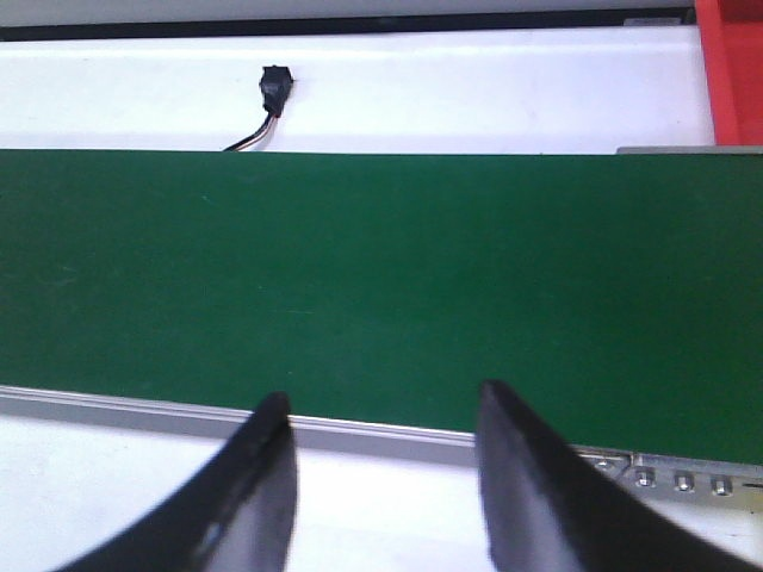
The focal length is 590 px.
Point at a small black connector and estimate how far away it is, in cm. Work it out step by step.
Pixel: (277, 82)
Edges: (267, 111), (280, 67)
Apparent span = √((280 − 267)² + (111 − 67)²) = 46 px
Actual span ≈ 3.7 cm
Distance = focal length × actual span ÷ apparent span = 590 × 3.7 ÷ 46 = 47.5 cm
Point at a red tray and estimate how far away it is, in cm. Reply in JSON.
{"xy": [730, 23], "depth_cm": 41.3}
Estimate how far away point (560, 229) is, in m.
0.29
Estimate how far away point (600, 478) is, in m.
0.08
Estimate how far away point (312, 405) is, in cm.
26.5
